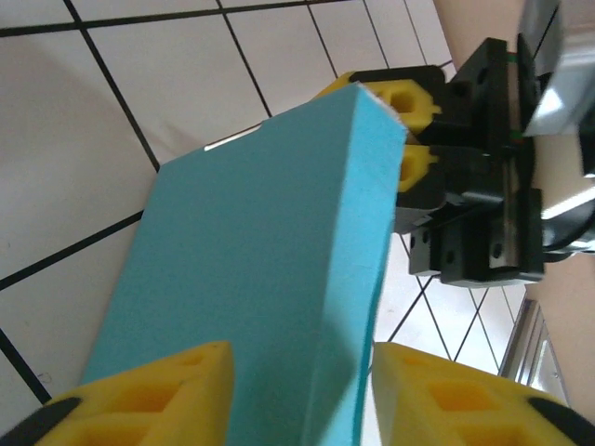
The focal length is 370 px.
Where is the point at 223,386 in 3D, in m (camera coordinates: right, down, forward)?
(-0.016, 0.037, 0.083)

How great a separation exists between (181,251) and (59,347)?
0.07 metres

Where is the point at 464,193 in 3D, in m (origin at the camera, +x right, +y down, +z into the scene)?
(0.060, -0.011, 0.130)

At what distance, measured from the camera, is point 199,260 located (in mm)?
141

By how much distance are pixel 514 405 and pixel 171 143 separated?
20.5 centimetres

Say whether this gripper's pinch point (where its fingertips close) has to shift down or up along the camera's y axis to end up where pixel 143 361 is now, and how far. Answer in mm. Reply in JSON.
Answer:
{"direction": "down", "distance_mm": 19}

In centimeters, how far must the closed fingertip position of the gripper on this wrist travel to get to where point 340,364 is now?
1.0

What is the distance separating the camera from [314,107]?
125 millimetres

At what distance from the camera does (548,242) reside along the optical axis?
15.9cm

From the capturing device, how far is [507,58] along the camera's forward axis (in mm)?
144

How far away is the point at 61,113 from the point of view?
0.582 feet

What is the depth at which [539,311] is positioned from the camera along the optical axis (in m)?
0.66

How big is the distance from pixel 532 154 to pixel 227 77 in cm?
19.1

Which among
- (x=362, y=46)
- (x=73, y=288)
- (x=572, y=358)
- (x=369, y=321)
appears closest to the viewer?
(x=369, y=321)

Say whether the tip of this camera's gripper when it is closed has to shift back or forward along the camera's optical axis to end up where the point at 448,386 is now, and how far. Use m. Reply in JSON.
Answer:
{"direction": "back", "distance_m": 0.024}

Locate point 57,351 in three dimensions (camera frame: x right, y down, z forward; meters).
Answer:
(-0.107, 0.057, 0.164)

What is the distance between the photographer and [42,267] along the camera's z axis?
0.16 metres

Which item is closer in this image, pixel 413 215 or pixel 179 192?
pixel 413 215

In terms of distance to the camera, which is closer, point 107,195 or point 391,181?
point 391,181

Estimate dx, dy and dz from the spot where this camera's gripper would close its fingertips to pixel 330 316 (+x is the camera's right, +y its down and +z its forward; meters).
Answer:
(0.008, -0.011, 0.001)

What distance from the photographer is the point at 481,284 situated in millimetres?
149

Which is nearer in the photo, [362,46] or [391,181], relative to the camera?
[391,181]

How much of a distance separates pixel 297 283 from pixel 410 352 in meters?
0.04

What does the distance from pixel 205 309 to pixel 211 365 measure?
5.3 cm

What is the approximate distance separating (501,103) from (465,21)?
1.627ft

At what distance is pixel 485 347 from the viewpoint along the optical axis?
0.48 metres

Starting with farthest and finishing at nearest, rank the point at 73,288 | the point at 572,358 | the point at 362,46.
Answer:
the point at 572,358, the point at 362,46, the point at 73,288
